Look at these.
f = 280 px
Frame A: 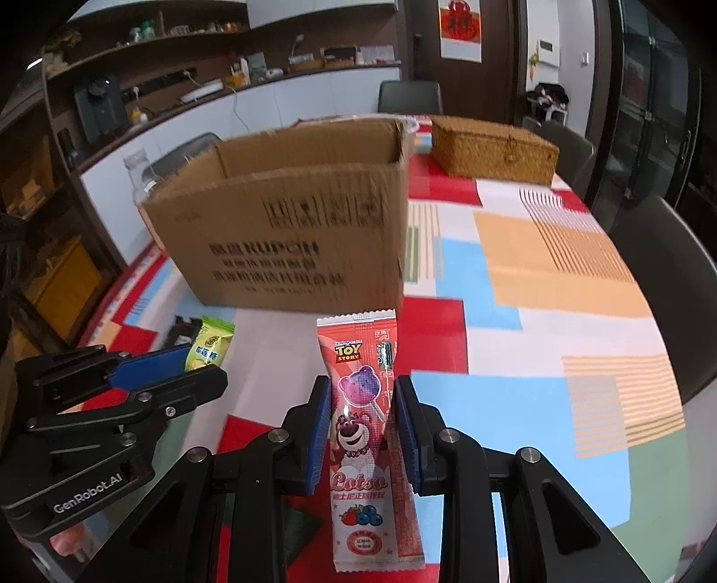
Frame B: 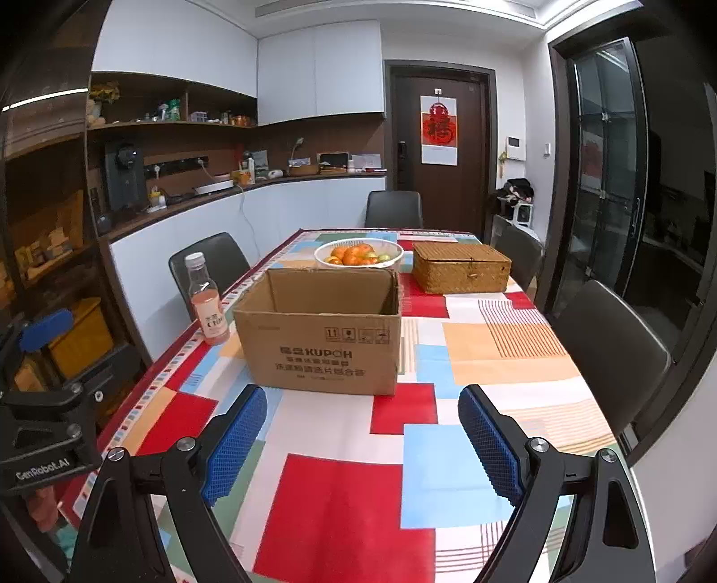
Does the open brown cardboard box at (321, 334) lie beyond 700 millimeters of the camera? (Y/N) N
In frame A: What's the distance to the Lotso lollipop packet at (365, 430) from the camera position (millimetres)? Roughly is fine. About 107 millimeters
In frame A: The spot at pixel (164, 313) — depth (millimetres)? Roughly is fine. About 298 millimeters
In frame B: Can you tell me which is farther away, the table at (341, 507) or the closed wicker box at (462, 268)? The closed wicker box
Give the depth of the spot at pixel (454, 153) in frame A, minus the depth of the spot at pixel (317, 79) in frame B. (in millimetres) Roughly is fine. -1123 millimeters
